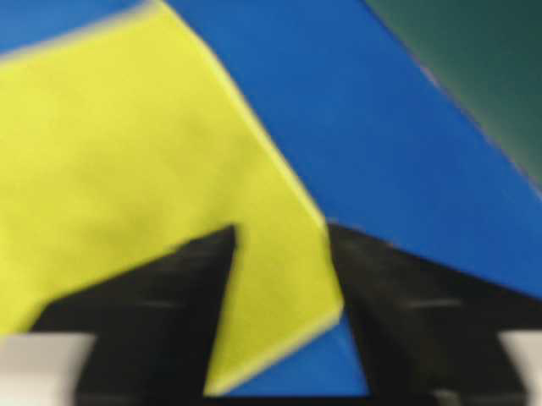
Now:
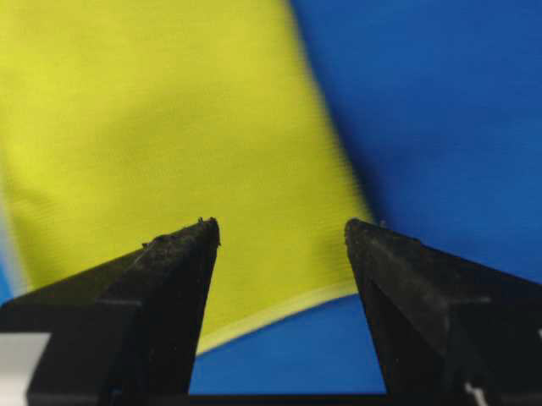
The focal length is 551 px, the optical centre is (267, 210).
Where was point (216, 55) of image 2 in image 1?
[51, 270]
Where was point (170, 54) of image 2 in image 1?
[17, 272]
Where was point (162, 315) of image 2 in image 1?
on the gripper
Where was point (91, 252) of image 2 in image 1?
out of view
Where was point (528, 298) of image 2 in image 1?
on the gripper
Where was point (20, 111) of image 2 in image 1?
out of view
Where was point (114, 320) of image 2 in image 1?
on the gripper
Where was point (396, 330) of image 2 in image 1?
on the gripper
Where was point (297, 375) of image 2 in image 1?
out of view
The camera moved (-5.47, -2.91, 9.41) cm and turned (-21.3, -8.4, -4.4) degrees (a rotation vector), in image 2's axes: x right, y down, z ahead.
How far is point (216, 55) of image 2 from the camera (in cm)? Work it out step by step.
Match in image 1: (51, 270)
Lens distortion: small
With the camera's turn undone = (51, 270) rotated by (21.3, 8.4, 4.4) degrees = (139, 49)
Parallax in x = 139 − 216 = -77 px
Pixels from centre = 139 − 267 = -128 px
Depth = (focal length × move right − pixels from centre × move ahead) / parallax = (551 × (-5.47) − (-128) × 9.41) / (-77) = (-3013.97 − (-1204.48)) / (-77) = -1809.49 / (-77) = 23.5 cm
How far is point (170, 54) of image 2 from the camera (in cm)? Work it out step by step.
Match in image 1: (17, 272)
Lens distortion: small
With the camera's turn undone = (17, 272) rotated by (21.3, 8.4, 4.4) degrees = (107, 49)
Parallax in x = 107 − 170 = -63 px
Pixels from centre = 107 − 267 = -160 px
Depth = (focal length × move right − pixels from centre × move ahead) / parallax = (551 × (-5.47) − (-160) × 9.41) / (-63) = (-3013.97 − (-1505.6)) / (-63) = -1508.37 / (-63) = 23.9 cm
